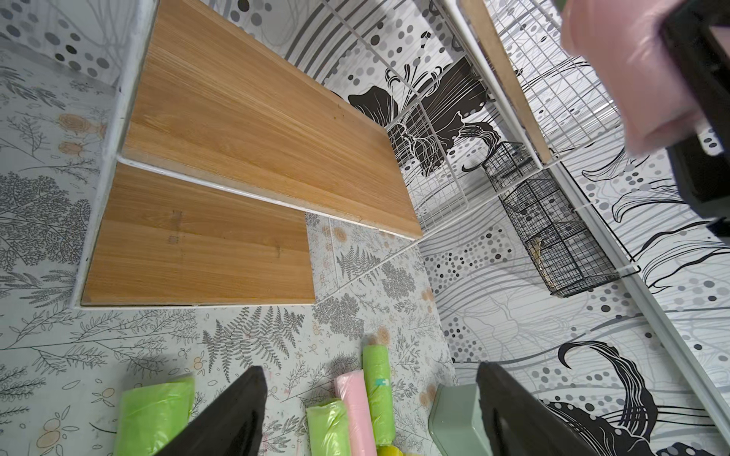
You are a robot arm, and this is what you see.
**Measured only along the gripper's pointing direction, how far away from the fingertips is the green roll @ (328, 421)?**
14.4 cm.

**Determine the left-right offset of the pink roll @ (351, 391) from the fingertips.**
Left: 2.9 cm.

**For the next grasp on the green roll @ (328, 421), shift left or shift right?**
Left.

**How far forward along the tool axis does the pink roll @ (351, 391) sit relative to the gripper's fingertips?**
19.5 cm.

